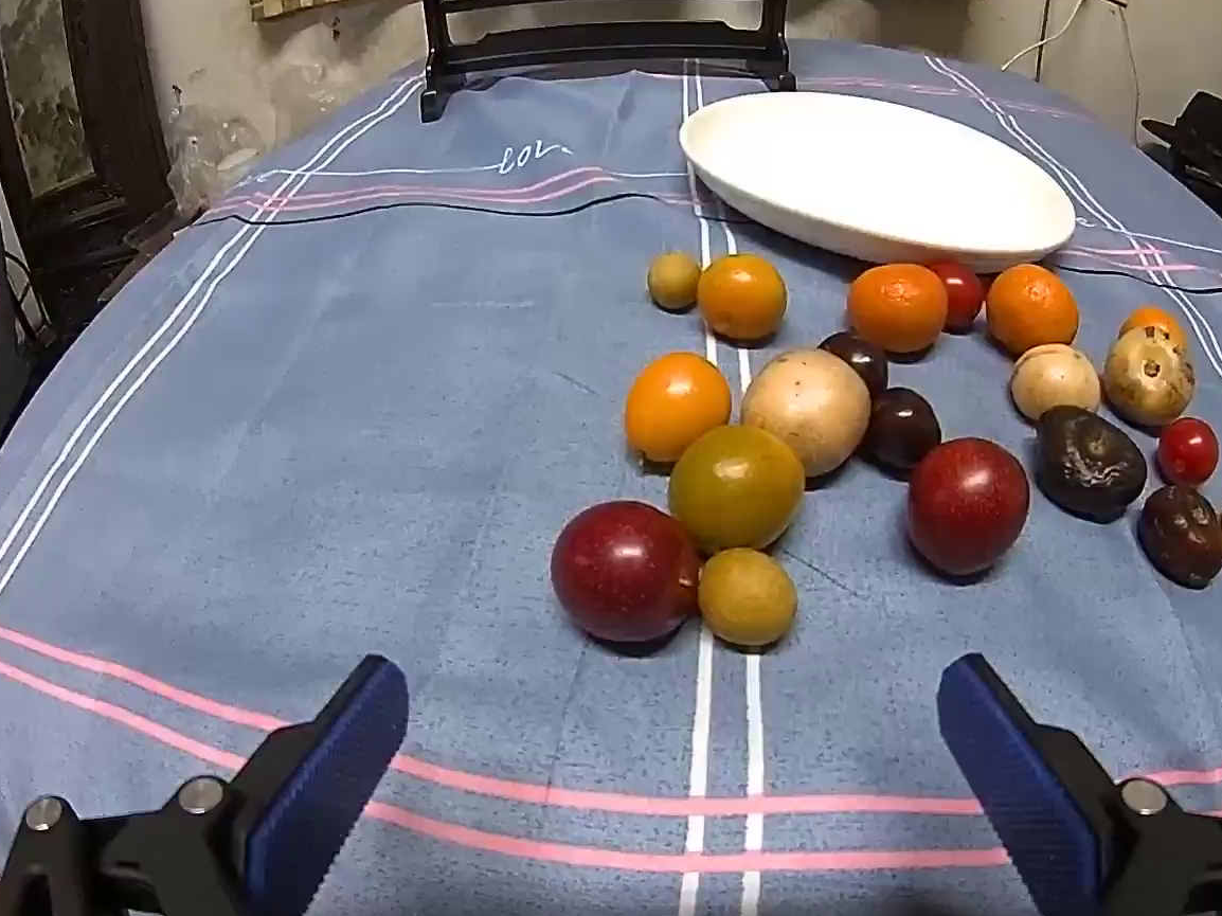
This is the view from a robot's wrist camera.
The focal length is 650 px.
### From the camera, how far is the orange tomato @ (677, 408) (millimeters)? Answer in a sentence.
Looking through the camera, the orange tomato @ (677, 408) is about 210 millimeters away.

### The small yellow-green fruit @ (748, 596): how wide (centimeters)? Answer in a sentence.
The span of the small yellow-green fruit @ (748, 596) from edge to edge is 2.7 centimeters.

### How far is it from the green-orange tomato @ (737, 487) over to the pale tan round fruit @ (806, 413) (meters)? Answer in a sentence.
distance from the green-orange tomato @ (737, 487) to the pale tan round fruit @ (806, 413) is roughly 0.041 meters

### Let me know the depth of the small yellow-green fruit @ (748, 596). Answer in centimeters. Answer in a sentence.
In camera coordinates, the small yellow-green fruit @ (748, 596) has a depth of 16.9 centimeters.

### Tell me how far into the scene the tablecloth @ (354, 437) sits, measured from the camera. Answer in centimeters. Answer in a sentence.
The camera is separated from the tablecloth @ (354, 437) by 23.4 centimeters.

